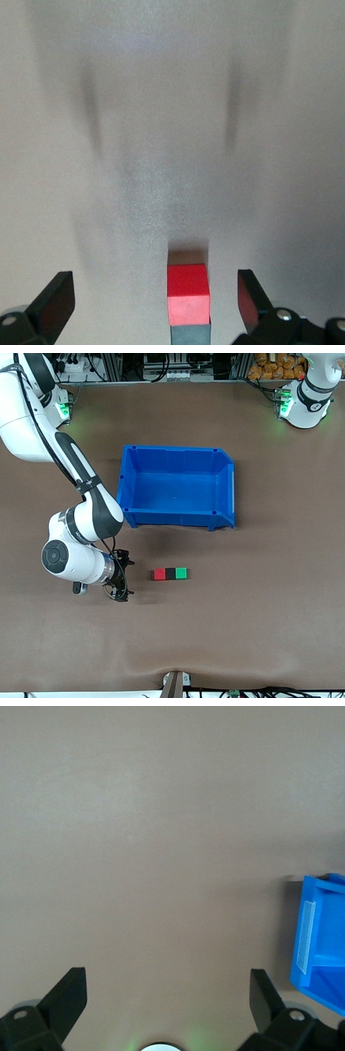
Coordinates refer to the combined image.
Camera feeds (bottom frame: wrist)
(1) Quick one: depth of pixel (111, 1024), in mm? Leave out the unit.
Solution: 689
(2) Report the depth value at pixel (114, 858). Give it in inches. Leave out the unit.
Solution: 23.7
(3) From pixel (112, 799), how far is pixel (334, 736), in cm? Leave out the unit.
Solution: 45.3
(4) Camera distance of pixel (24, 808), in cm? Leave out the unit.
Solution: 59.6
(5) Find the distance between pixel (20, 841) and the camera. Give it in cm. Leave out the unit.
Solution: 61.1
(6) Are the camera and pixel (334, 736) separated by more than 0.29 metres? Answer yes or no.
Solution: Yes
